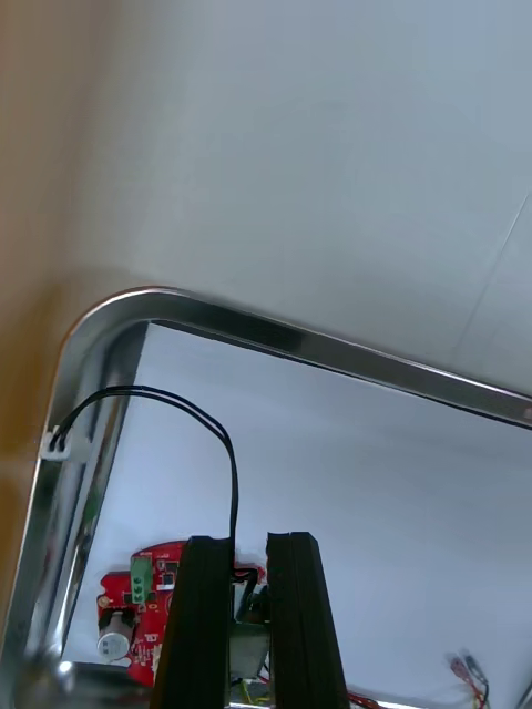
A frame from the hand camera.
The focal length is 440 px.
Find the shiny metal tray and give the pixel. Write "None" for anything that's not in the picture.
(333, 347)

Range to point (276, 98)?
16.8 centimetres.

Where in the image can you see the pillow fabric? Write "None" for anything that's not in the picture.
None

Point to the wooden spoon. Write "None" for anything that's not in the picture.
None

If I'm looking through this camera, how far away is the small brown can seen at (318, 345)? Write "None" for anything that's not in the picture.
None

